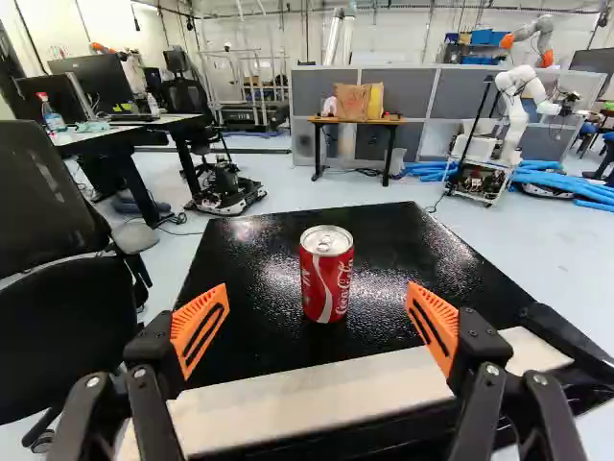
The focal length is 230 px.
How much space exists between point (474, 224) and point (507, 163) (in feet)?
2.277

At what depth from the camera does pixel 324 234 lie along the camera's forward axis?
242 millimetres

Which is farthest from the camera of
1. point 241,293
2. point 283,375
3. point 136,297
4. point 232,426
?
point 136,297

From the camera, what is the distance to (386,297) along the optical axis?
302 millimetres

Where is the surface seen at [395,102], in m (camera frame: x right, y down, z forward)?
(0.946, -1.638, 2.701)

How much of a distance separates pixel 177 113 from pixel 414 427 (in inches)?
108.91

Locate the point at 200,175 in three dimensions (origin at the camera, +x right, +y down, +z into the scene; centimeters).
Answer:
(-136.9, -77.6, 271.4)

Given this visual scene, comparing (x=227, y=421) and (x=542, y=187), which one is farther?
(x=542, y=187)

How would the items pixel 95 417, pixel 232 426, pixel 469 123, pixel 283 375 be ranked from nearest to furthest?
pixel 95 417 < pixel 232 426 < pixel 283 375 < pixel 469 123

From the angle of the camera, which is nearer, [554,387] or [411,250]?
[554,387]

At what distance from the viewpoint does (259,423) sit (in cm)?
18.8

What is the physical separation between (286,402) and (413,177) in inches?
130.00

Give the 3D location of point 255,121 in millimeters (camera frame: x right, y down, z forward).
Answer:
(-1333, -2649, 5089)

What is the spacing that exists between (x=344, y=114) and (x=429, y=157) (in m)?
1.502

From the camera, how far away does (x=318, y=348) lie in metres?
0.244

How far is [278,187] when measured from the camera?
8.970ft

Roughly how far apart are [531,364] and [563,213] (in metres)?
3.004

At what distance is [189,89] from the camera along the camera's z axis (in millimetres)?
2100

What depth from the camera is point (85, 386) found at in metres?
0.097

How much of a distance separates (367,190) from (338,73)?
1330 millimetres

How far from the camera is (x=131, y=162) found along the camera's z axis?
163.2 centimetres

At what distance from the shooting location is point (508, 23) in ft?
20.082

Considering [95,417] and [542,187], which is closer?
[95,417]
